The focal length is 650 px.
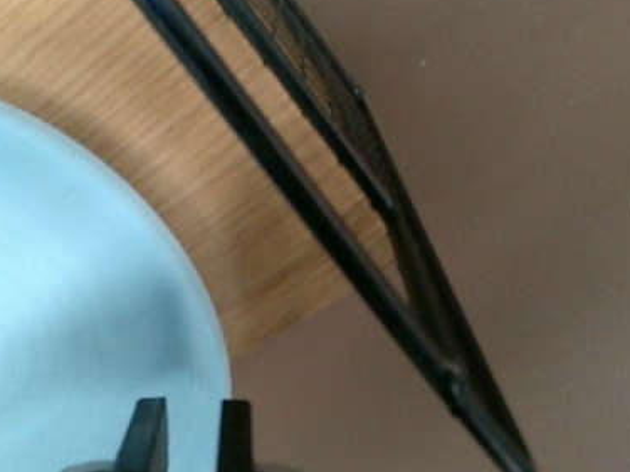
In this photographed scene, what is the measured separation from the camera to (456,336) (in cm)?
12.4

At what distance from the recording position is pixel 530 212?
1.200ft

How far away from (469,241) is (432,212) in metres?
0.03

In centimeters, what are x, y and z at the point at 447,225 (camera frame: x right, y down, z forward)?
(7.2, -0.6, 36.7)

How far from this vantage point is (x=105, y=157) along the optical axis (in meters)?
0.17

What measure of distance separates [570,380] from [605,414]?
0.04 meters

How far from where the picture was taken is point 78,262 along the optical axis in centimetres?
17.6

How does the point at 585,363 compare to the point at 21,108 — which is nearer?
the point at 21,108

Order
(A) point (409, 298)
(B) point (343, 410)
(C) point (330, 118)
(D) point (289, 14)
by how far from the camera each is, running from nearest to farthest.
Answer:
(A) point (409, 298), (C) point (330, 118), (D) point (289, 14), (B) point (343, 410)

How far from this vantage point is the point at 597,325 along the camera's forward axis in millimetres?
399

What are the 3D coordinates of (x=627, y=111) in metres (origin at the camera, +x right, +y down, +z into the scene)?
(0.157, -0.063, 0.343)

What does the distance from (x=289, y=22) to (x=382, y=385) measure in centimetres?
24.7

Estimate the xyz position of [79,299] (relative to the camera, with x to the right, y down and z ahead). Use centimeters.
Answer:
(-6.8, 1.8, 18.2)

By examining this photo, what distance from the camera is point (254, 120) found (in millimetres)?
85

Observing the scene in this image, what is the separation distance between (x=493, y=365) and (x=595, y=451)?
0.10 meters

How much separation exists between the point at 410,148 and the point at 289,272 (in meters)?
0.17

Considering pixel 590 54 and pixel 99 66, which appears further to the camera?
pixel 590 54

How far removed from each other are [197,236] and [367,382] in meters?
0.25

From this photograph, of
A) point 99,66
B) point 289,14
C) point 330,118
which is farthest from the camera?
point 289,14

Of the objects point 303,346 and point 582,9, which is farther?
point 303,346

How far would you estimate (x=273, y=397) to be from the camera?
0.41 metres

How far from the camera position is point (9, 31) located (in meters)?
0.16

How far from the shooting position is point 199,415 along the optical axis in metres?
0.18
